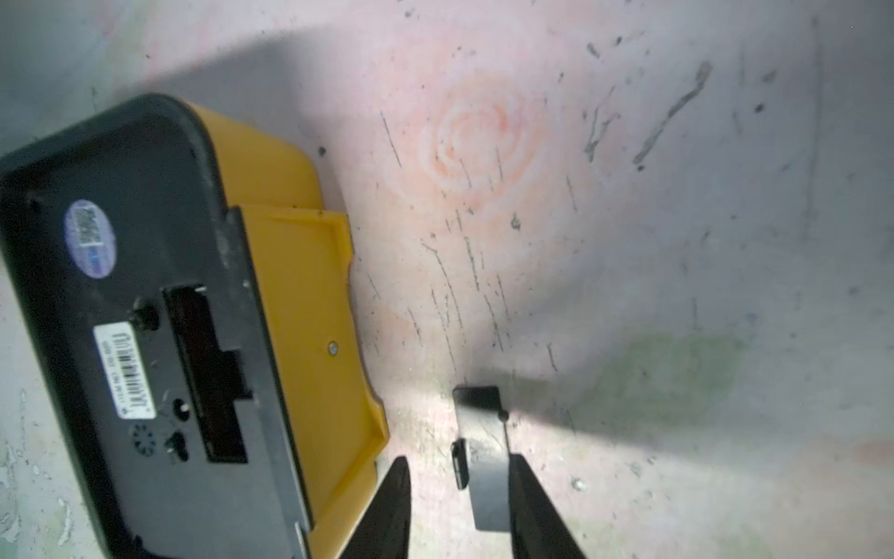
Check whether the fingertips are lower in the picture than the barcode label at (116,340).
Yes
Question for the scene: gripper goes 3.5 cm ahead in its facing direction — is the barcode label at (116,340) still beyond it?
No
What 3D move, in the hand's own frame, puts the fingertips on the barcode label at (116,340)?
Left by 4.5 in, then up by 1.0 in, then forward by 0.9 in
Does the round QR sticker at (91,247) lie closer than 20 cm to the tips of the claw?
Yes
